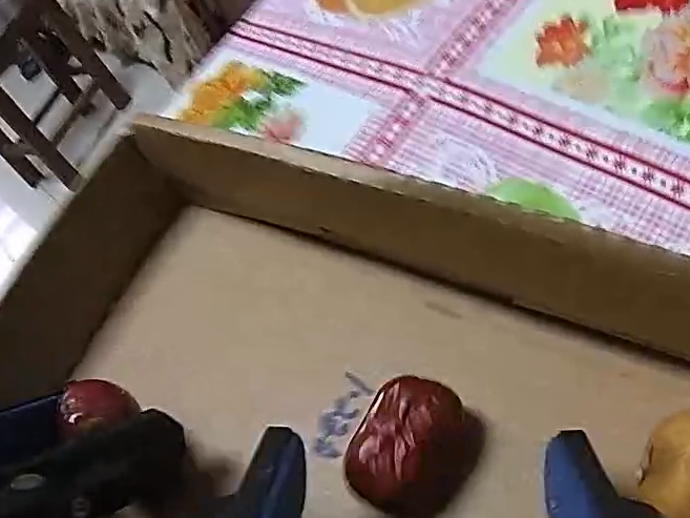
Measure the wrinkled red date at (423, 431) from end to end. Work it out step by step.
Real size ≈ 3.1 cm
Edges: (379, 510), (448, 388)
Size in the image = √((448 - 379)² + (510 - 388)²) = 140 px
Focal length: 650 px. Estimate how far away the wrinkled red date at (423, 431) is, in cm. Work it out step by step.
Depth = focal length × real size / size in the image = 650 × 3.1 / 140 = 14.4 cm
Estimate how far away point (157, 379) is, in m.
0.178
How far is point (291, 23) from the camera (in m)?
0.256
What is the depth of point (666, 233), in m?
0.163
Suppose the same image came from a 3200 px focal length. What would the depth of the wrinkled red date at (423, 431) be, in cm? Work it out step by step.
Depth = focal length × real size / size in the image = 3200 × 3.1 / 140 = 70.9 cm
